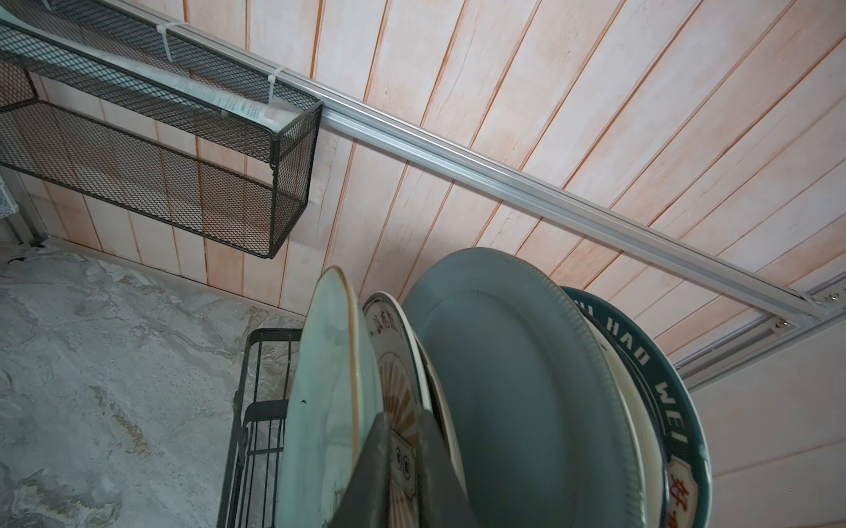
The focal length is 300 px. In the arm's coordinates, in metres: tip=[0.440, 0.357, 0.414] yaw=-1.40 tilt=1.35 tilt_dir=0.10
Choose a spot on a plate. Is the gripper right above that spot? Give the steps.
Plate: at (518, 361)
Spot straight below the gripper: below the image
Gap right in the image ≈ 0.086 m
Gap up in the image ≈ 0.058 m
Image right, in the arm's axes = (cos(yaw), sin(yaw)) = (cos(-1.40), sin(-1.40)) = (0.170, -0.985)
Image up, in the arm's axes = (-sin(yaw), cos(yaw)) = (0.985, 0.170)
Move = gap right × image right + gap up × image up = 0.086 × (0.170, -0.985) + 0.058 × (0.985, 0.170) = (0.072, -0.075) m
Goal = tip + move = (0.440, 0.357) + (0.072, -0.075) = (0.512, 0.282) m
Distance to move = √(0.072² + (-0.075)²) = 0.104 m
Lined up (within 0.02 m)? 0.104 ≥ 0.02, so no
